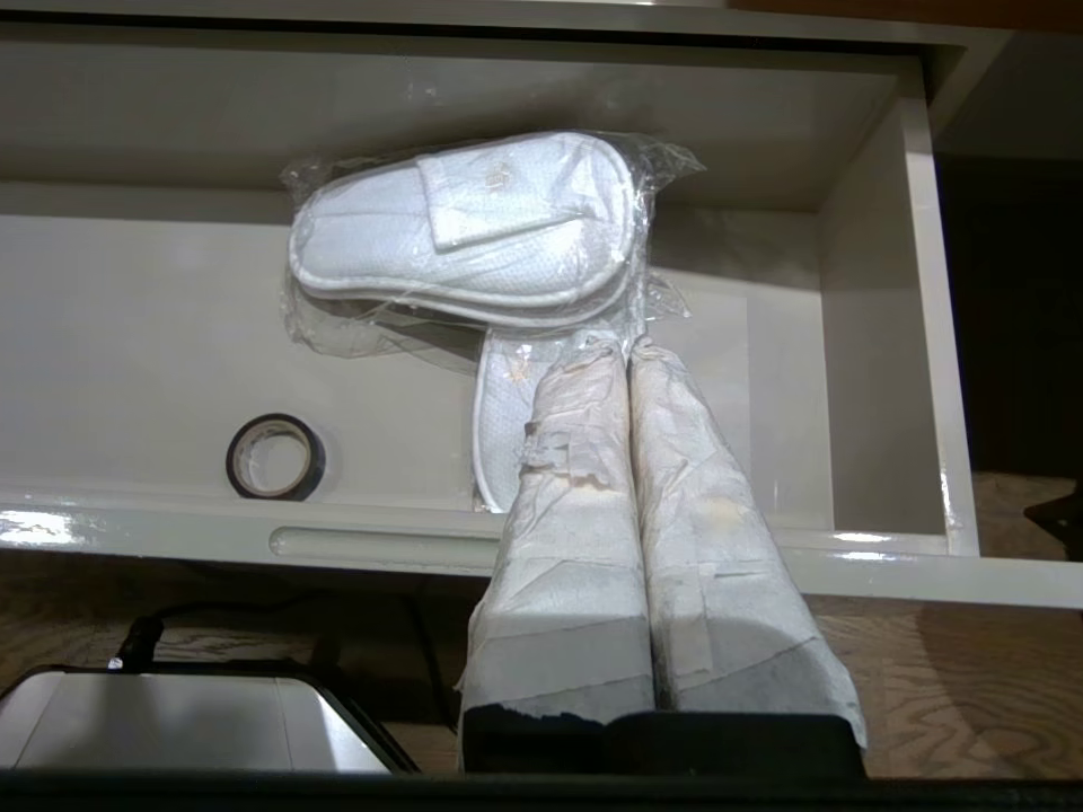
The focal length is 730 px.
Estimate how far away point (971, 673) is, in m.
0.796
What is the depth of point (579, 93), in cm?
44.3
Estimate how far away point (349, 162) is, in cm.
51.3
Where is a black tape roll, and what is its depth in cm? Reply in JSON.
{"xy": [273, 424], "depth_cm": 47.3}
